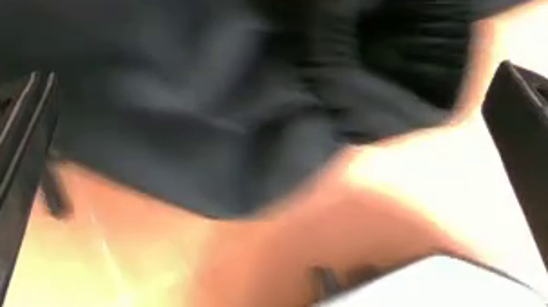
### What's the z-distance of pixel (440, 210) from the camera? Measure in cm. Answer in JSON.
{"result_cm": 123.8}

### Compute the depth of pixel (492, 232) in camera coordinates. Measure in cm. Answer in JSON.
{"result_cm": 122.7}

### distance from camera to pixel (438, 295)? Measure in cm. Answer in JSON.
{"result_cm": 96.5}

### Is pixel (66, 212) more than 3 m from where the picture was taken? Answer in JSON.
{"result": false}

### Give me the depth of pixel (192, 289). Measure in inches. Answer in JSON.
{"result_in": 48.1}

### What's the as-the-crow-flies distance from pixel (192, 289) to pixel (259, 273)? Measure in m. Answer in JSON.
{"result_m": 0.142}

